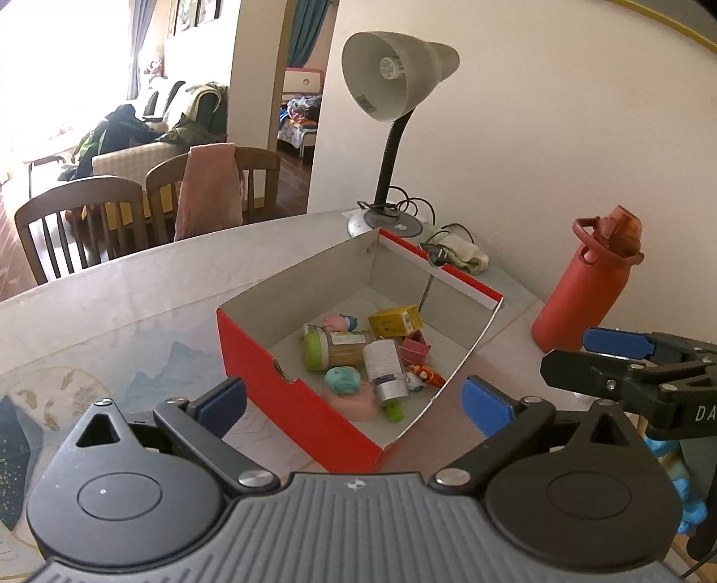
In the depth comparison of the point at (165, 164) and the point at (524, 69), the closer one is the point at (524, 69).
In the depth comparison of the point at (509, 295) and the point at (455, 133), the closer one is the point at (509, 295).
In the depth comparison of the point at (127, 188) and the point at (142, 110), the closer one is the point at (127, 188).
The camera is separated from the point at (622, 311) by 0.530 m.
